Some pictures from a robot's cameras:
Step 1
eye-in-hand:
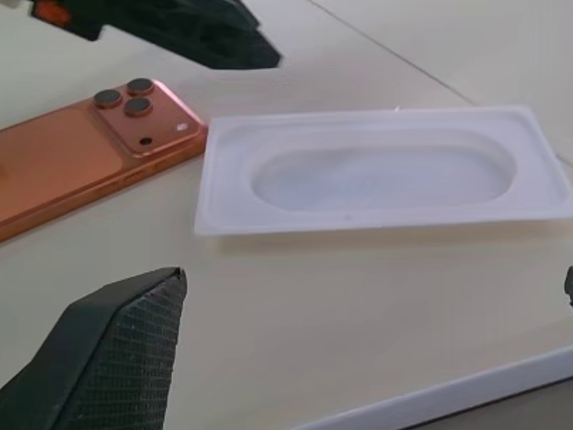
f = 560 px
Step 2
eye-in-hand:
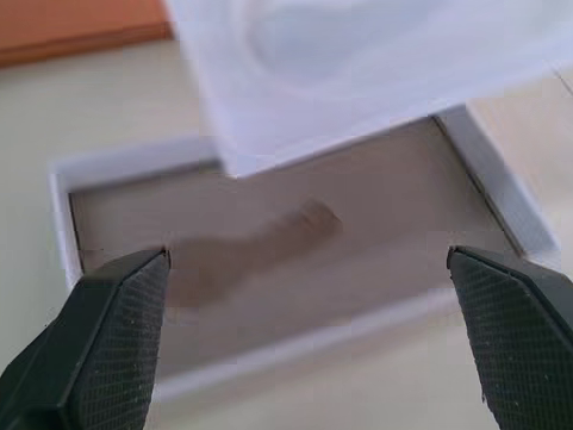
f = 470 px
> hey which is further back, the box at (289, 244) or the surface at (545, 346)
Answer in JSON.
{"value": "box at (289, 244)"}
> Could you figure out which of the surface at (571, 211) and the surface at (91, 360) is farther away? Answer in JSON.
{"value": "surface at (571, 211)"}
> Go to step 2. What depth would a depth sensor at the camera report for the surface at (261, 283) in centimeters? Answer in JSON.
{"value_cm": 17.9}
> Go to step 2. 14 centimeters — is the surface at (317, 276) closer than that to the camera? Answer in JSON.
{"value": false}
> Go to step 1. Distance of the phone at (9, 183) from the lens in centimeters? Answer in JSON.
{"value_cm": 27.7}
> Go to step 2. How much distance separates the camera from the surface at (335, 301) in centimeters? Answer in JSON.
{"value_cm": 17.8}
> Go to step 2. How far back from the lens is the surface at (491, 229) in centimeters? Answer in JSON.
{"value_cm": 20.6}
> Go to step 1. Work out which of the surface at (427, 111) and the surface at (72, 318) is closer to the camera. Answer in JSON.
{"value": "surface at (72, 318)"}
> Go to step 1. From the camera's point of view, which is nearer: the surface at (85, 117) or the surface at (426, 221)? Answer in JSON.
{"value": "surface at (426, 221)"}
